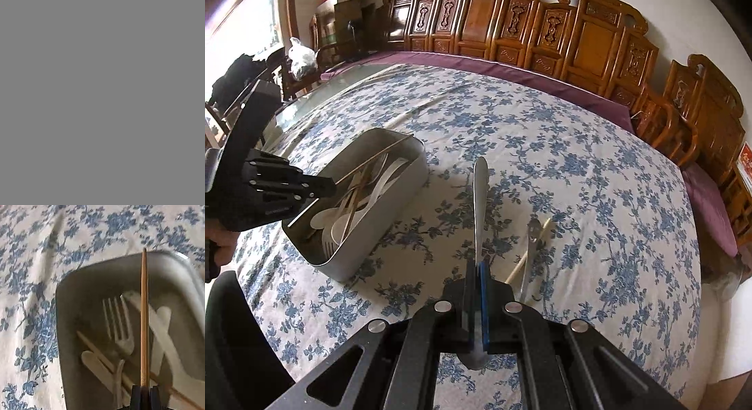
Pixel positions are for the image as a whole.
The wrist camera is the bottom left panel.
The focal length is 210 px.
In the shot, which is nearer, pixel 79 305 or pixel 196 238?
pixel 79 305

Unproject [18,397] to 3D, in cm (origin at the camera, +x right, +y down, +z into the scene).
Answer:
(-8.9, 8.6, 19.2)

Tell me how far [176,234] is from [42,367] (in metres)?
0.246

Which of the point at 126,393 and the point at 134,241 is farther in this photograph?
the point at 134,241

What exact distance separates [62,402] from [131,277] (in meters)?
0.135

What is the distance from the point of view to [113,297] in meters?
0.214

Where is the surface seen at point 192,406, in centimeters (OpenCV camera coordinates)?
(6.8, 7.6, 14.1)

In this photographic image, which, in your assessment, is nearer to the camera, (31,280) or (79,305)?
(79,305)

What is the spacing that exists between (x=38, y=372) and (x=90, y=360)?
5.9 cm

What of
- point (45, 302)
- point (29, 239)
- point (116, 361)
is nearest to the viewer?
point (116, 361)

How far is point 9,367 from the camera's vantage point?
213mm

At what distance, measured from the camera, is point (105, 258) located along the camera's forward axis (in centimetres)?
27.4

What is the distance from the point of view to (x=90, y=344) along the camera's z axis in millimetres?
201

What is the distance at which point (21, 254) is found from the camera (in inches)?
12.83

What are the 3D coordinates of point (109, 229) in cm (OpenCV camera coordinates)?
(0.6, -12.1, 31.5)

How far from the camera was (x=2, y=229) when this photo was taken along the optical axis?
0.408m

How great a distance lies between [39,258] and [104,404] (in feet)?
0.752

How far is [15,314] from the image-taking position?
25.4cm

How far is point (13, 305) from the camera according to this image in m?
0.264

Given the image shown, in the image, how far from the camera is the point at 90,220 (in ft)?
1.117

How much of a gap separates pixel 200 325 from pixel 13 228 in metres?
0.396

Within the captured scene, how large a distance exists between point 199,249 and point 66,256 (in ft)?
0.595

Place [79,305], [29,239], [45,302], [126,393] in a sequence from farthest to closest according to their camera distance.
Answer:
[29,239]
[45,302]
[79,305]
[126,393]
